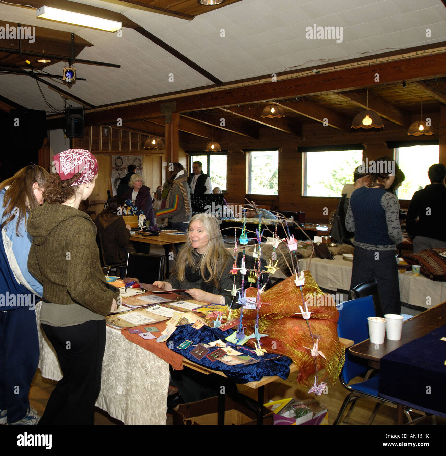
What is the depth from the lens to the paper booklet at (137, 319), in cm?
248.0
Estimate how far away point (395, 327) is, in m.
2.074
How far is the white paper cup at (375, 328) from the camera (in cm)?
202.1
